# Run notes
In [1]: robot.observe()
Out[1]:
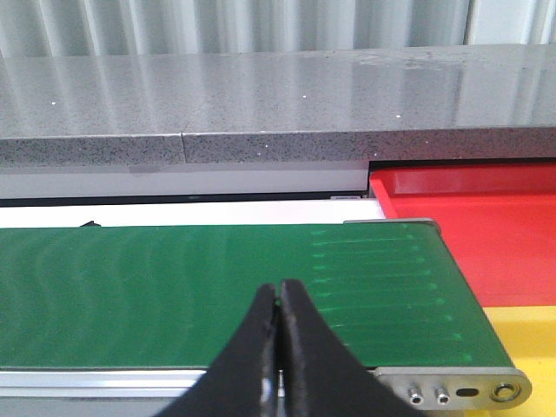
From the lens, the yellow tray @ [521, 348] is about 31.4 cm away.
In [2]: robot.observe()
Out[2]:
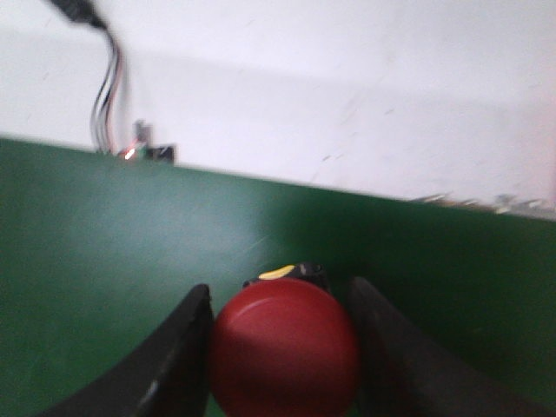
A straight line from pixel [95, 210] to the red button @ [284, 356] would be 15.0 cm long.
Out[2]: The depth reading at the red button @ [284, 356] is 9.3 cm.
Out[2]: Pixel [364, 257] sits 20.2 cm from the camera.
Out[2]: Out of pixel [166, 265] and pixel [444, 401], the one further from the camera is pixel [166, 265].
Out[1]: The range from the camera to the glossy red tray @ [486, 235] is 46.2 cm.
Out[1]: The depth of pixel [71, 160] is 51.8 cm.
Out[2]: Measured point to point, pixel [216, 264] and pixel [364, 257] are 7.1 cm apart.
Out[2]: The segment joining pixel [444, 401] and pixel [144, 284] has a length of 16.9 cm.
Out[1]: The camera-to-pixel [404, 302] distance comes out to 27.1 cm.
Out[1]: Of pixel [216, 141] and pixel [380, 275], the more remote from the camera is pixel [216, 141].
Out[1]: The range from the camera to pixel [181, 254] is 32.7 cm.
